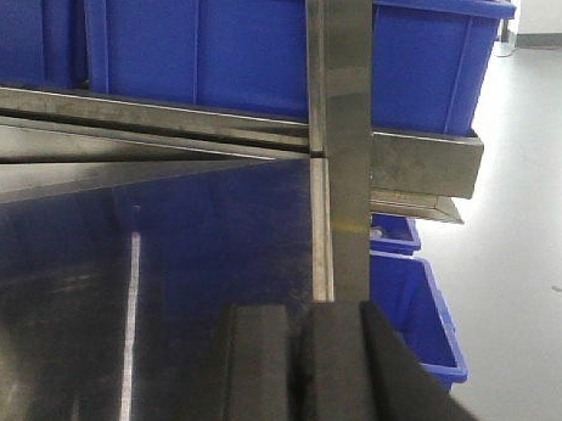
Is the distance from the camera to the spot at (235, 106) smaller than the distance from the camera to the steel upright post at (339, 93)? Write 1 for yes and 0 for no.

0

